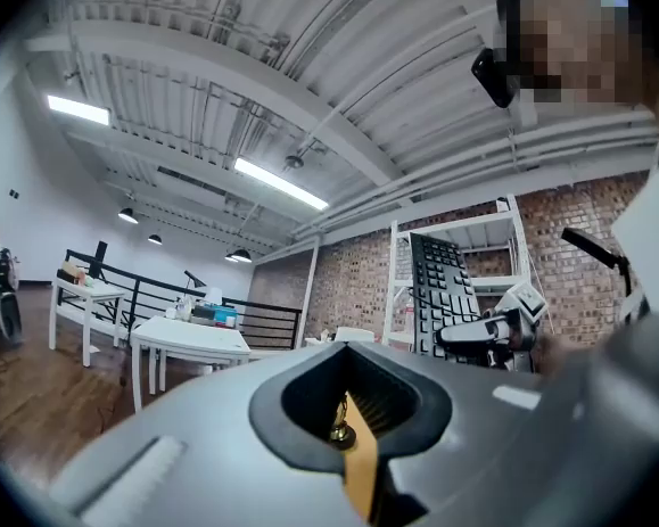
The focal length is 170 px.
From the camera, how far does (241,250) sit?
3.915 meters

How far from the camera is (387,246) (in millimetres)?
2367

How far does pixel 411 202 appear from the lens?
2.095m

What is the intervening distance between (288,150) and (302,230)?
1.982 meters

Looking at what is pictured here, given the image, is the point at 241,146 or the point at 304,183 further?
the point at 304,183

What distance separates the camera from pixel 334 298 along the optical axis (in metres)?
2.928

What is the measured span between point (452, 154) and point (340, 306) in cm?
263.2

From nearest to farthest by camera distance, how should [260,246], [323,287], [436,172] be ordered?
1. [436,172]
2. [323,287]
3. [260,246]

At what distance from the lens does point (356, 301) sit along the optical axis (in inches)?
100.33

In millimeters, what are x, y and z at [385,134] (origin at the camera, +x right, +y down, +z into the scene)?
(624, -1416, 1580)

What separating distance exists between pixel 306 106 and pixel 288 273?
3.836 m

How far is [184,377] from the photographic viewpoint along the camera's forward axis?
1465mm

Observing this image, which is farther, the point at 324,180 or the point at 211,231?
the point at 211,231

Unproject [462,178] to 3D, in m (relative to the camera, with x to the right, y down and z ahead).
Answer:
(1.380, -0.868, 1.406)

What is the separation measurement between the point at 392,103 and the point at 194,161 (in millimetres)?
2834

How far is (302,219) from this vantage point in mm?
3294

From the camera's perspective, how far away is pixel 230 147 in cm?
191.2

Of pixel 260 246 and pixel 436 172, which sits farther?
pixel 260 246

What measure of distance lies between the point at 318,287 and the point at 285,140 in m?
2.536

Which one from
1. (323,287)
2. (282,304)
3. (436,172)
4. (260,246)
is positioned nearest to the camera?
(436,172)

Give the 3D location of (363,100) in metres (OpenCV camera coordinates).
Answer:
(0.335, -1.548, 1.242)

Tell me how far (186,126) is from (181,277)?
4.355m

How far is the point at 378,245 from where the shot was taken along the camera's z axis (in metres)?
2.504
